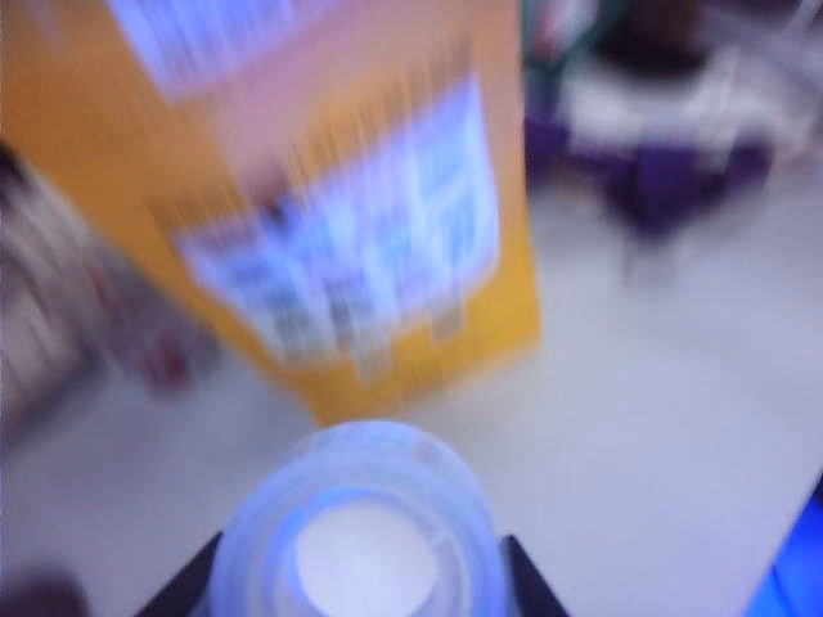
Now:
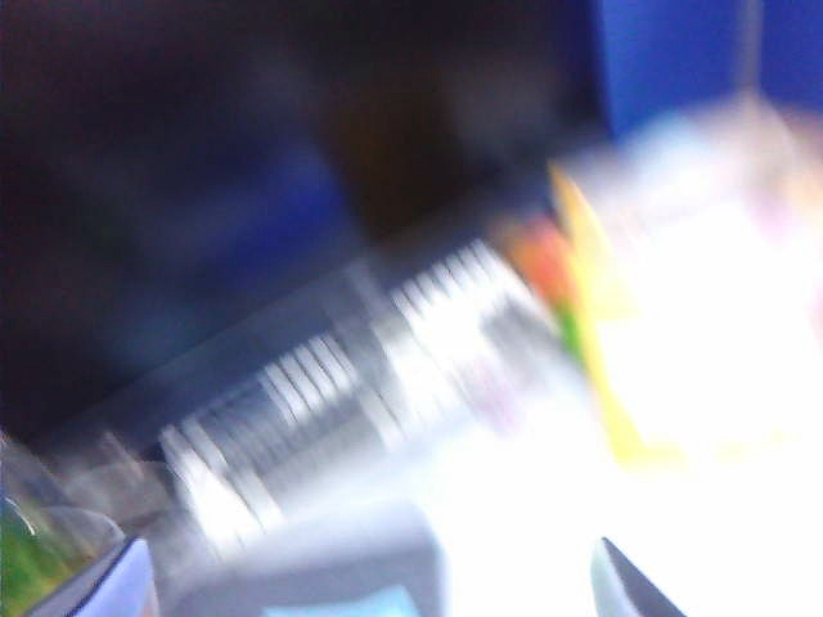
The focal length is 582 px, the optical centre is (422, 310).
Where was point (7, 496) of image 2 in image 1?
out of view
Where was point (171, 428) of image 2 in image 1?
out of view
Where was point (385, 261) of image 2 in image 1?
out of view
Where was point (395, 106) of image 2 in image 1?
out of view
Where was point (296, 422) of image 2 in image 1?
out of view
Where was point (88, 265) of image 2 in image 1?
out of view
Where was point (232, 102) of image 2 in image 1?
out of view
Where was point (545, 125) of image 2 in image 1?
out of view
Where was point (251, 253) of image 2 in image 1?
out of view
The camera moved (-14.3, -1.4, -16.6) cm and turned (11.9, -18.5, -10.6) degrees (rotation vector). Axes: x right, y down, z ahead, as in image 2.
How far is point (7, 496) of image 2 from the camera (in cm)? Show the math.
In image 1: out of view, so can't triangulate
Depth by eye ≈ 50.7 cm
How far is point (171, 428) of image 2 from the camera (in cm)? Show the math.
In image 1: out of view, so can't triangulate
Depth by eye ≈ 63.0 cm
